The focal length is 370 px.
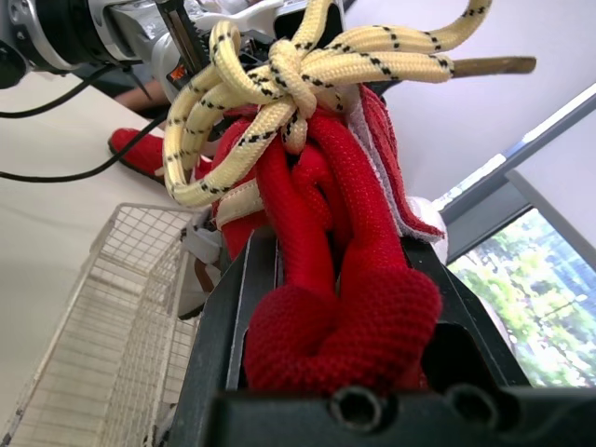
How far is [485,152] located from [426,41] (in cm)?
106.3

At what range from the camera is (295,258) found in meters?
0.07

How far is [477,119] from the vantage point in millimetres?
1006

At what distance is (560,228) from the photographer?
2.819 ft

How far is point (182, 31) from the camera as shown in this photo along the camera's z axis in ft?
0.52

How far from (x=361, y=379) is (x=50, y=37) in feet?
1.08

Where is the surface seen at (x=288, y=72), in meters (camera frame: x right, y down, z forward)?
(-0.002, -0.031, 0.072)

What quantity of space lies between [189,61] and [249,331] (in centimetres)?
15.1

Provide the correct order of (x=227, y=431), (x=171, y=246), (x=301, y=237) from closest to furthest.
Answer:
1. (x=227, y=431)
2. (x=301, y=237)
3. (x=171, y=246)

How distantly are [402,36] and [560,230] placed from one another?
986mm

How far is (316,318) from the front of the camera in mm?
61

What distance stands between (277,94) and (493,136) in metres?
1.09

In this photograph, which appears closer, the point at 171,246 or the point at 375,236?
the point at 375,236

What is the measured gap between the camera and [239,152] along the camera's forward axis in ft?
0.24

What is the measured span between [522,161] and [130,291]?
3.302 feet

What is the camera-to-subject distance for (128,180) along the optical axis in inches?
19.62

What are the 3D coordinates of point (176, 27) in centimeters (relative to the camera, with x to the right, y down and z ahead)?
(-5.3, -8.7, 15.6)

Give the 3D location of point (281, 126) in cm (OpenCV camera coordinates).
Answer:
(-0.3, -2.1, 7.4)

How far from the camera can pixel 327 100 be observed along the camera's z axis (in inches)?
2.96

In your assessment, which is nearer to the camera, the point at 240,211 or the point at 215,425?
the point at 215,425

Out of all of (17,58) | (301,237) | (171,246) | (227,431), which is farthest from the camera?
(171,246)

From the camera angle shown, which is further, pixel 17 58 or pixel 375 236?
pixel 17 58

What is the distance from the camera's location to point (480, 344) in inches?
2.45
